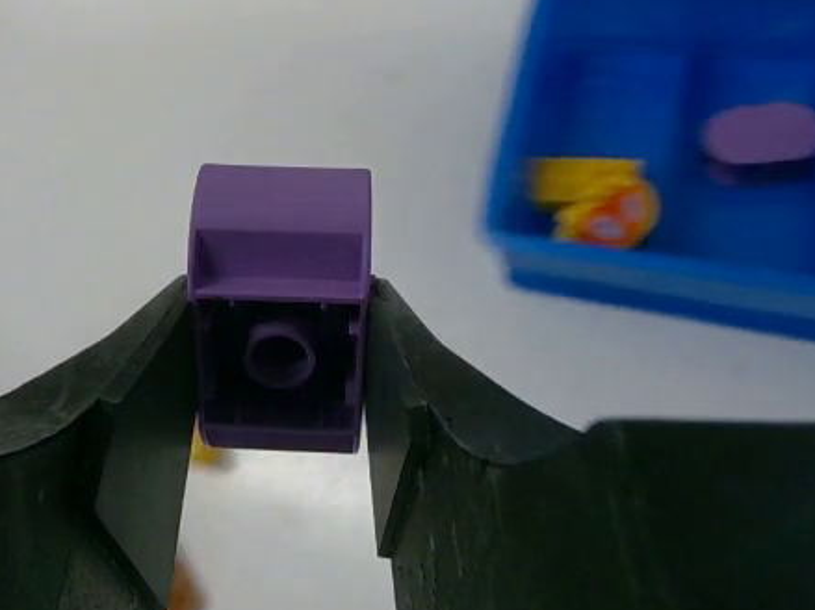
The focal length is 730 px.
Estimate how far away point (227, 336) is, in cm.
13.7
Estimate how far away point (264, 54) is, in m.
0.636
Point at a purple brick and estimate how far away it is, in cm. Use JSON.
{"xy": [279, 273], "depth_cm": 13.2}
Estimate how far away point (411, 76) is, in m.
0.572
